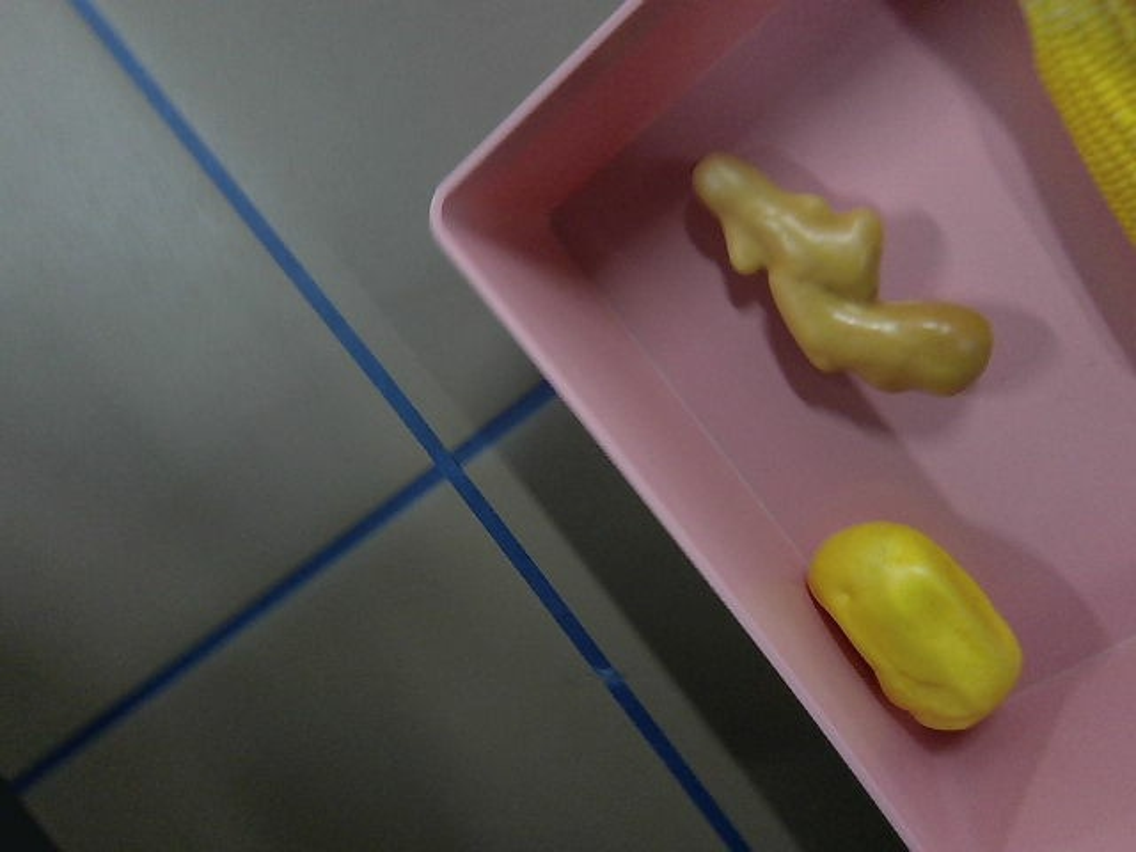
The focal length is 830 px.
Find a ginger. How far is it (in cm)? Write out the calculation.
Pixel: (842, 304)
Edge pixels: (706, 158), (953, 393)
Apparent size = √((953 - 706)² + (393 - 158)²) = 341 px
Actual size ≈ 13.7 cm
Distance = focal length · actual size / apparent size = 830 · 13.7 / 341 = 33.3 cm
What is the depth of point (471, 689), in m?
0.442
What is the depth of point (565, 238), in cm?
36.9
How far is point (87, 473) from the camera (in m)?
0.471
